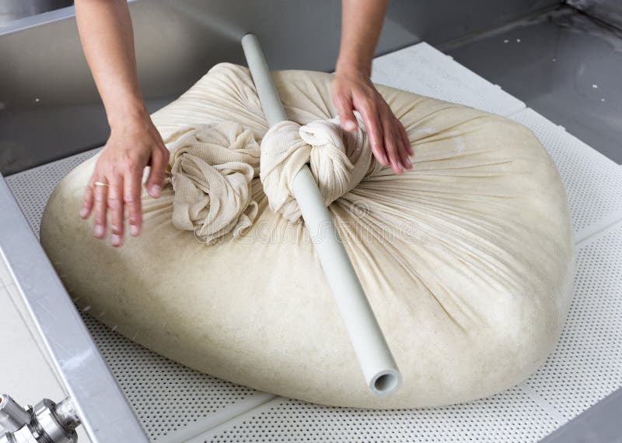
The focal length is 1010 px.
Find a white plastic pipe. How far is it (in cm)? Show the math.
Pixel: (329, 246)
Opposite edges: (245, 37), (388, 392)
Size in pixels = √((388 - 245)² + (392 - 37)²) = 383 px
Physical size ≈ 45.0 cm
Distance from the camera = focal length · physical size / size in pixels = 1010 · 45.0 / 383 = 118.7 cm
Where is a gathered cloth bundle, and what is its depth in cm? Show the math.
Pixel: (394, 231)
Opposite edges: (44, 227), (573, 262)
Size in pixels = √((573 - 44)² + (262 - 227)²) = 530 px
Physical size ≈ 72.5 cm
Distance from the camera = focal length · physical size / size in pixels = 1010 · 72.5 / 530 = 138.2 cm
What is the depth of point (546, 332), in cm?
137.4
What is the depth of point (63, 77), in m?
1.752
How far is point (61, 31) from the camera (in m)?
1.702
